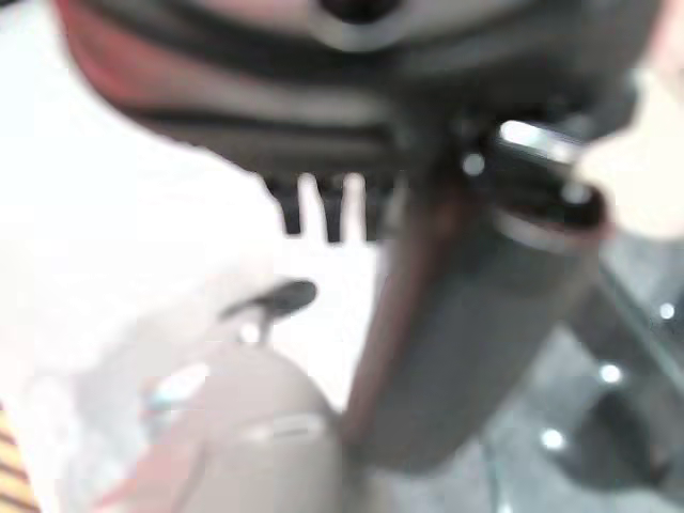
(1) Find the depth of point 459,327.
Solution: approx. 83 millimeters
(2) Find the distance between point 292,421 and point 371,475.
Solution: approx. 47 millimeters
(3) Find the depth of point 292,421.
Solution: approx. 170 millimeters
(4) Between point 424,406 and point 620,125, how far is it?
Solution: approx. 99 millimeters
